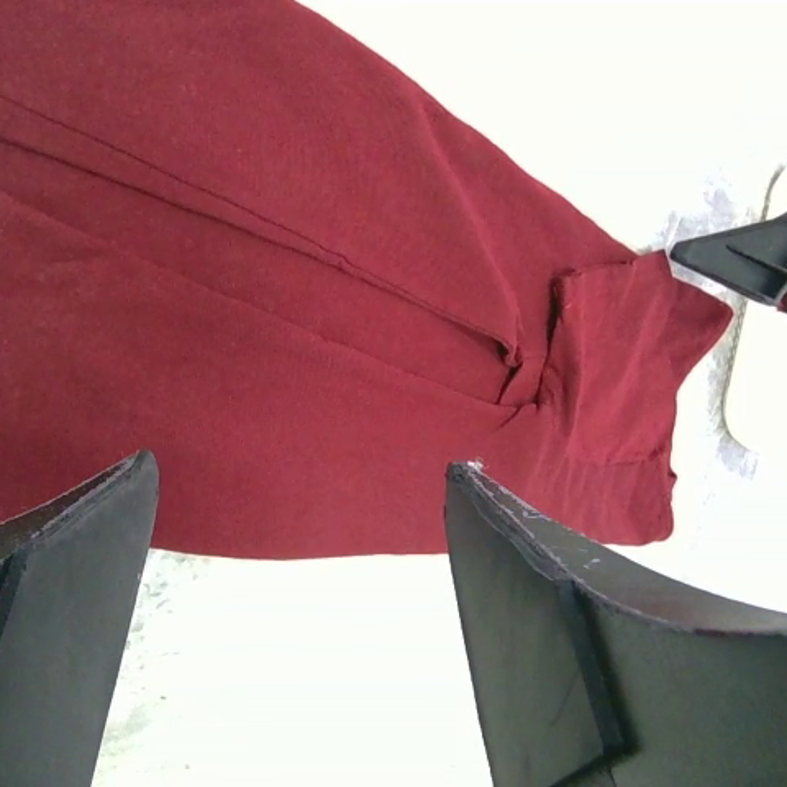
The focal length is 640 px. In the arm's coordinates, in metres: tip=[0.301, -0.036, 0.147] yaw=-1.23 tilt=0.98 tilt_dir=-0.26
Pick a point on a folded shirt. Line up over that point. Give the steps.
Folded shirt: at (213, 328)
Spot straight below the gripper: (93, 407)
Gap right in the picture: about 0.052 m
Gap up in the picture: about 0.030 m
Picture right, in the arm's axes = (cos(yaw), sin(yaw)) = (cos(-1.23), sin(-1.23)) = (0.334, -0.942)
Picture up, in the arm's axes = (-sin(yaw), cos(yaw)) = (0.942, 0.334)
Move = gap right * picture right + gap up * picture up = 0.052 * (0.334, -0.942) + 0.030 * (0.942, 0.334) = (0.046, -0.039) m
Goal = tip + move = (0.301, -0.036) + (0.046, -0.039) = (0.347, -0.075) m
Length of the move = sqrt(0.046^2 + (-0.039)^2) = 0.060 m
Lined up before the move (within 0.02 m)? 0.060 >= 0.02, so no
